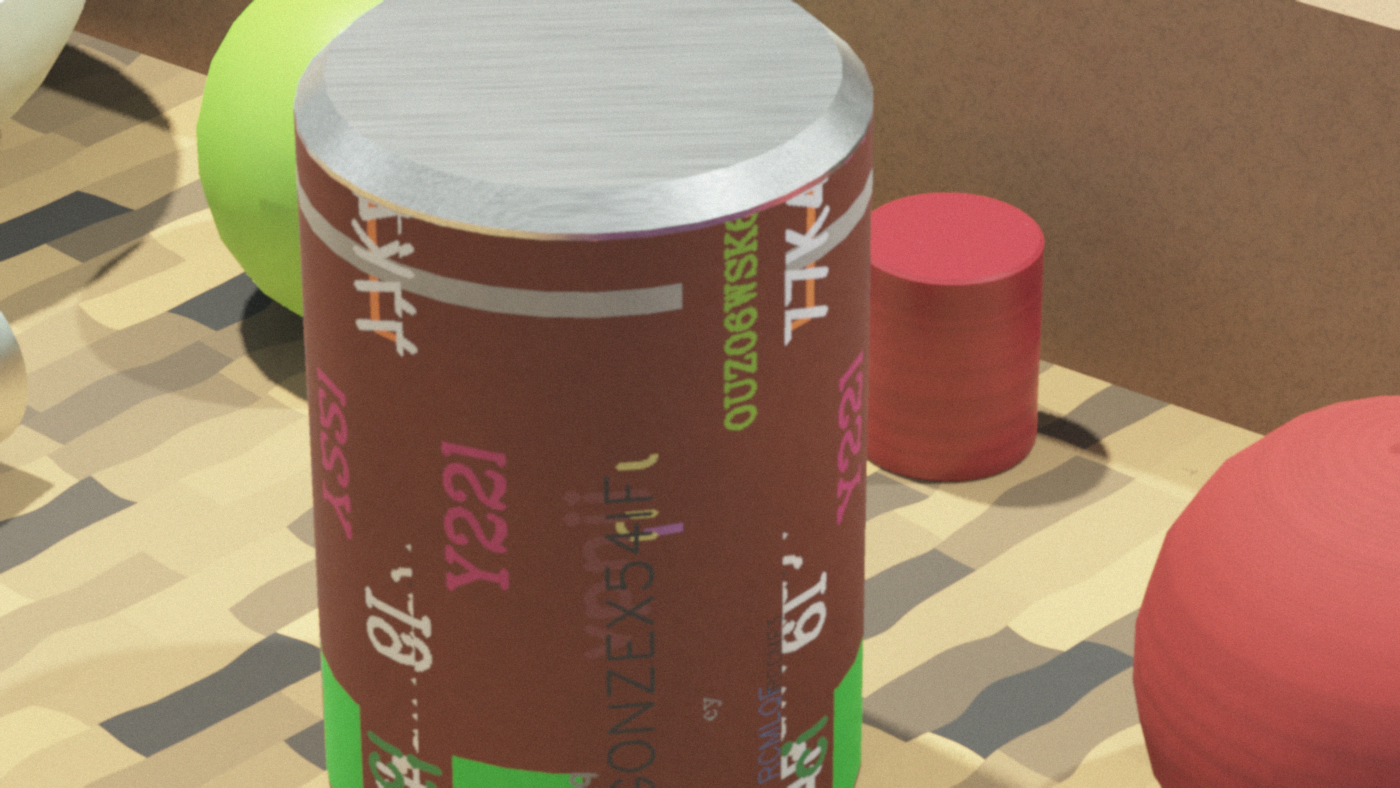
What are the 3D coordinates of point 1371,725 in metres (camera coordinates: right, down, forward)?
(0.083, 0.041, 0.595)

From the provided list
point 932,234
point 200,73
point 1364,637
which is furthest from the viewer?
point 200,73

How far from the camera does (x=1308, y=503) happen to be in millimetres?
608

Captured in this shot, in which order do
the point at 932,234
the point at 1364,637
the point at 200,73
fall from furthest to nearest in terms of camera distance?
the point at 200,73, the point at 932,234, the point at 1364,637

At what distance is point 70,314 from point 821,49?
0.205 meters

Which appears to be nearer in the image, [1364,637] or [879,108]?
[1364,637]

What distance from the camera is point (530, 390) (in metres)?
0.594

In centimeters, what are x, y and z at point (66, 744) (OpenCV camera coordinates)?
(-8.9, 4.9, 67.5)

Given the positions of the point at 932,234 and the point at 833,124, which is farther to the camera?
the point at 932,234

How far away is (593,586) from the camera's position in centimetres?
60.8

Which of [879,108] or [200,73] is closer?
[879,108]

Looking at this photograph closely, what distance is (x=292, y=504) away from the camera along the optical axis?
0.730 metres

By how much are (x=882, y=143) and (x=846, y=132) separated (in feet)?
0.545

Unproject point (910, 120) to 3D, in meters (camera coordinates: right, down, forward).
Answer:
(0.033, -0.043, 0.763)

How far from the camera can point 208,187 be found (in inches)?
29.81

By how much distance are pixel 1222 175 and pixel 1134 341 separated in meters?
0.036

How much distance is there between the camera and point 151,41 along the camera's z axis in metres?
0.860

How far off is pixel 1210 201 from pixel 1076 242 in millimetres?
27

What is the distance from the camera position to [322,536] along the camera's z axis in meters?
0.634

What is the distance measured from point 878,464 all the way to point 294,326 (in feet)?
0.338

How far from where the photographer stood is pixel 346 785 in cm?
64.9

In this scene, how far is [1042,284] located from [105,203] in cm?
17.4

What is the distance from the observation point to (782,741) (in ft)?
2.075
